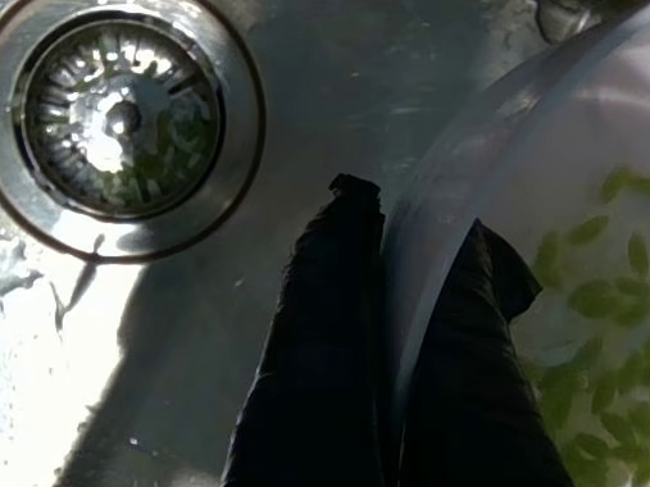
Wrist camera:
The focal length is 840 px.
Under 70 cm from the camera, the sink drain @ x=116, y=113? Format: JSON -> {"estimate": true}
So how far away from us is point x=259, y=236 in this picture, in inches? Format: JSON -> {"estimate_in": 14.2}
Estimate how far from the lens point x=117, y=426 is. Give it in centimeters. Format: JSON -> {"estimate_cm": 36.0}
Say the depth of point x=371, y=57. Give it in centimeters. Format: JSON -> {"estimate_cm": 36.2}
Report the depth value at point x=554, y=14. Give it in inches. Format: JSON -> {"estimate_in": 14.8}
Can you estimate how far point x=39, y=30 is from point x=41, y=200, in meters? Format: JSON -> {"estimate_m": 0.069}
